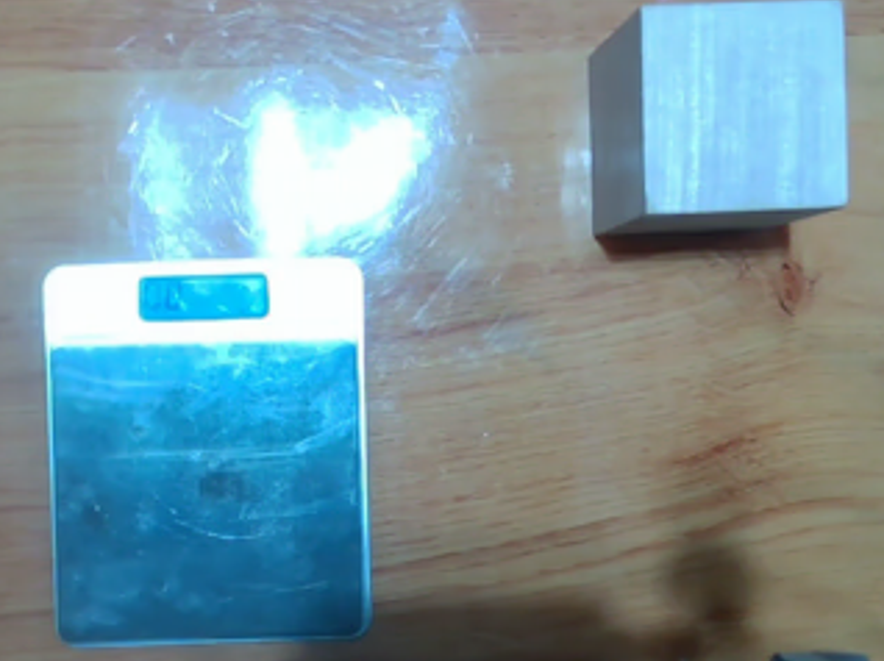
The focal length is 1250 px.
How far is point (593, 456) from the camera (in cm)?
42.4
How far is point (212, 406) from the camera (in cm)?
41.3
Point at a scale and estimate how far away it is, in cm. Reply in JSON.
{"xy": [209, 451], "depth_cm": 41.3}
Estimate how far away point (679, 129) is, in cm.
36.5
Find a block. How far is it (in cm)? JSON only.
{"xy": [718, 118], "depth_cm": 36.5}
